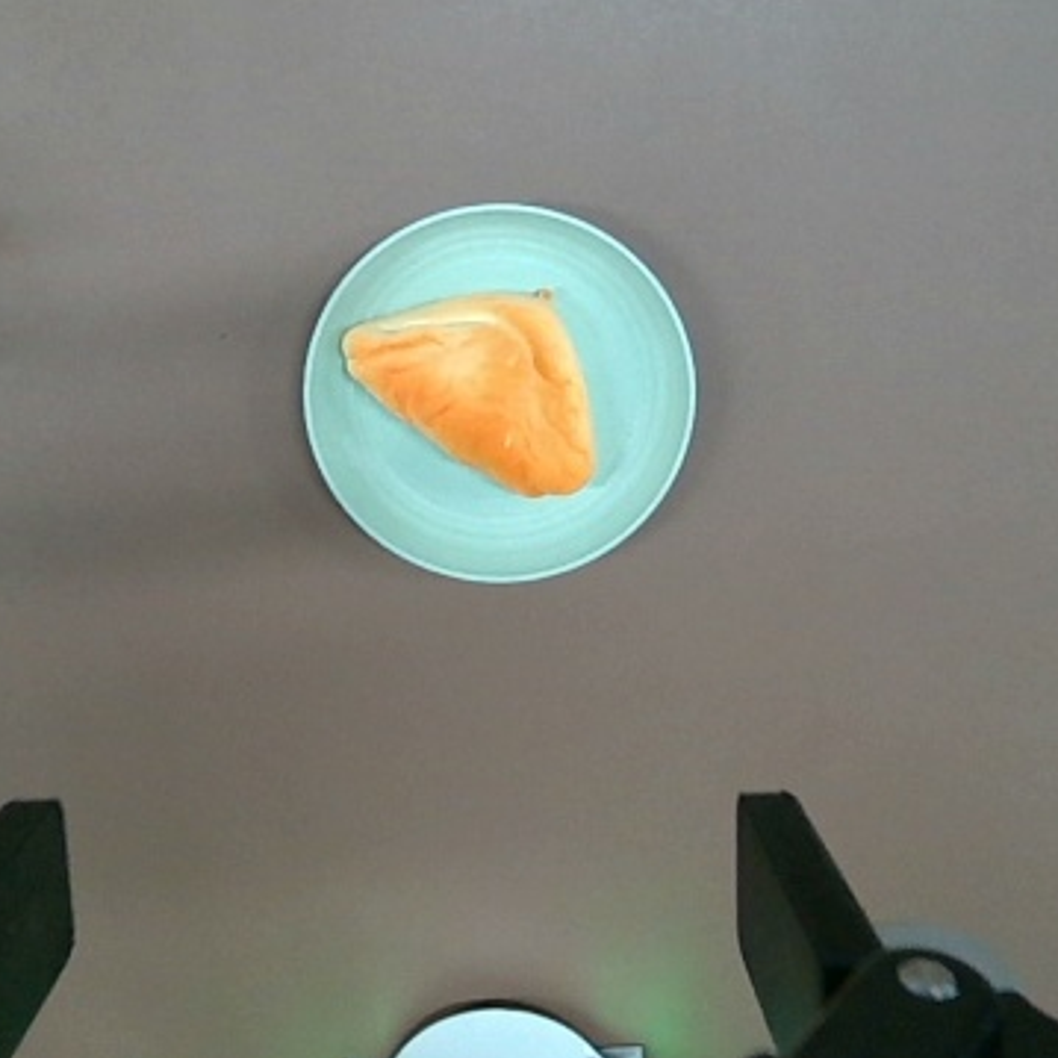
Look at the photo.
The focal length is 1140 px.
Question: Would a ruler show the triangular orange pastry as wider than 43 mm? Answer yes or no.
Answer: Yes

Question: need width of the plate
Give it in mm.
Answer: 200

